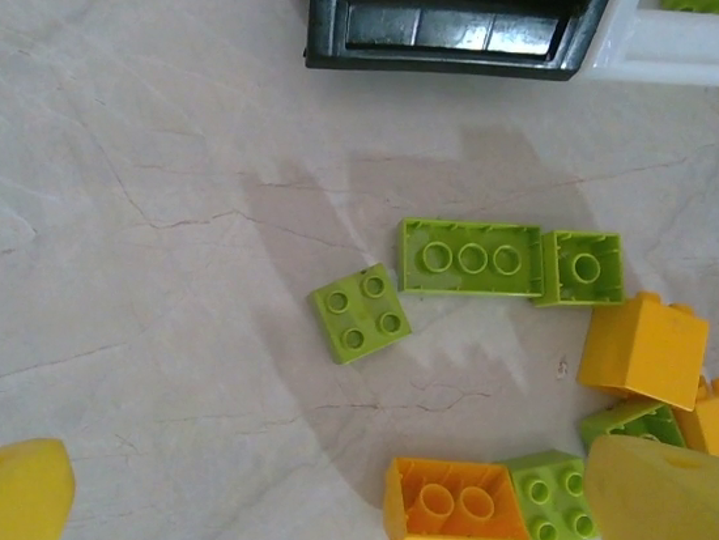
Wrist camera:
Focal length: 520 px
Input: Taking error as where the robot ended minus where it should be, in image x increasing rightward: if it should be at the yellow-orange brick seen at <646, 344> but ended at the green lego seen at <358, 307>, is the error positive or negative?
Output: Negative
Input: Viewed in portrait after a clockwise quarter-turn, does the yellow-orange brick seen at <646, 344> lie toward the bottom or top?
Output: Bottom
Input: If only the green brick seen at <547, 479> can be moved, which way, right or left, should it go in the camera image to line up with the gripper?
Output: Left
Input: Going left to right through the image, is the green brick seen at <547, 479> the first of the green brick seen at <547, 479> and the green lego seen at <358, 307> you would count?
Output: No
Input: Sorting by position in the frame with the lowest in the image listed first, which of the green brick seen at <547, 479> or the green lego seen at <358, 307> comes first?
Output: The green brick
